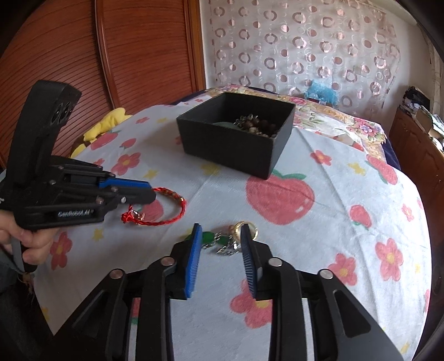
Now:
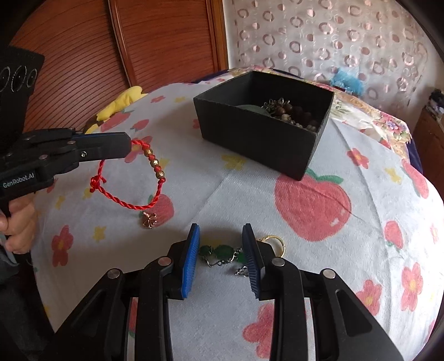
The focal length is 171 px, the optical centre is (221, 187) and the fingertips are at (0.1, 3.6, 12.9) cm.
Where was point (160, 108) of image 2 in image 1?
[145, 128]
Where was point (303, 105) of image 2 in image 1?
[268, 118]
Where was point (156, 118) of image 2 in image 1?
[142, 137]
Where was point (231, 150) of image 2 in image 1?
[209, 160]
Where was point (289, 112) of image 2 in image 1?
[257, 125]
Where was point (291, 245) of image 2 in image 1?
[262, 228]
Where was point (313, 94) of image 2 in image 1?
[277, 108]
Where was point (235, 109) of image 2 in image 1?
[211, 126]
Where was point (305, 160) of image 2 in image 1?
[268, 162]
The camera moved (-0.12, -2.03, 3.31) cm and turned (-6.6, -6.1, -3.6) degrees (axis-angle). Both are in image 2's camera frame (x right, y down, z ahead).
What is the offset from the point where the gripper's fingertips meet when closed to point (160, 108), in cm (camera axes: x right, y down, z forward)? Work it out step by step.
In image 1: (145, 128)
Lens distortion: too large to triangulate
Depth by eye ≈ 28.2 cm
Right of the camera ≈ -11.3 cm
Down from the camera ≈ -14.7 cm
From the fingertips = (right, down, depth) − fingertips = (-11.3, -14.7, 28.2) − (0.1, 3.6, 12.9) = (-11.4, -18.3, 15.3) cm
Between the fingers? no
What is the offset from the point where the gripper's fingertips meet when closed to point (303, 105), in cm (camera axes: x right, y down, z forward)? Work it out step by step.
In image 1: (268, 118)
Lens distortion: too large to triangulate
Depth by eye ≈ 19.4 cm
Right of the camera ≈ 11.2 cm
Down from the camera ≈ -11.2 cm
From the fingertips = (right, down, depth) − fingertips = (11.2, -11.2, 19.4) − (0.1, 3.6, 12.9) = (11.1, -14.8, 6.5) cm
Between the fingers? no
